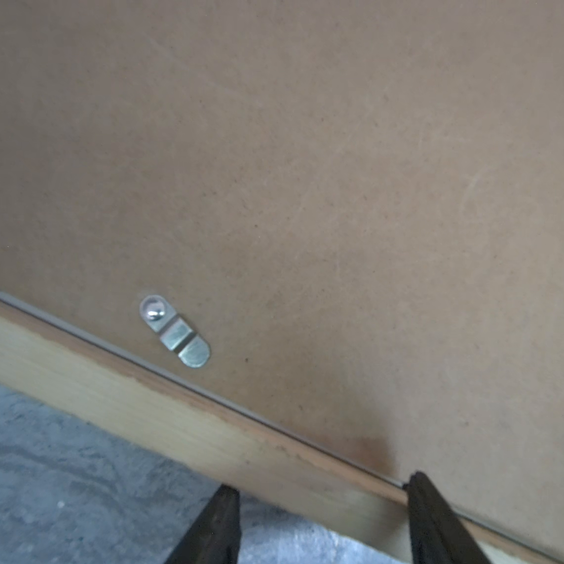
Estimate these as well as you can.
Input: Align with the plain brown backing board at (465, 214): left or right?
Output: right
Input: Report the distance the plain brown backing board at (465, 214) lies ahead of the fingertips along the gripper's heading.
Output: around 5.1 cm
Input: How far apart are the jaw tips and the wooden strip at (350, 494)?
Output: around 0.9 cm
